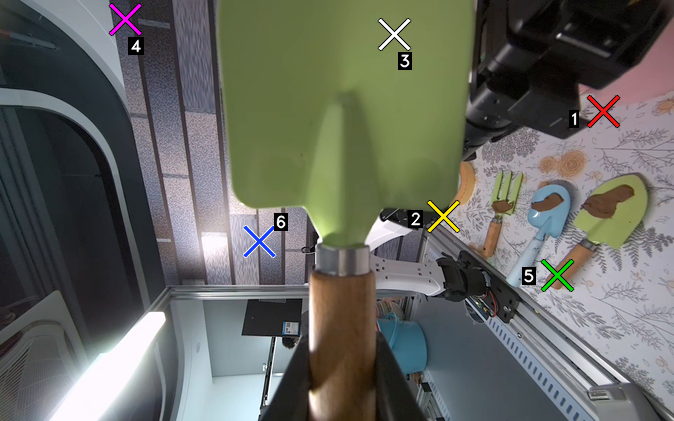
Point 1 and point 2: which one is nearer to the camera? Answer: I'd say point 1.
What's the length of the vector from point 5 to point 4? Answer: Roughly 40.2 inches.
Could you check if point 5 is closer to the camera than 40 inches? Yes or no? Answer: yes
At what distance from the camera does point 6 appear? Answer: It's 31.3 inches away.
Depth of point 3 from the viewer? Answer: 2.6 inches from the camera.
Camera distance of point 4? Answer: About 21.7 inches from the camera.
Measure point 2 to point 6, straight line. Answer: My estimate is 24.3 inches.
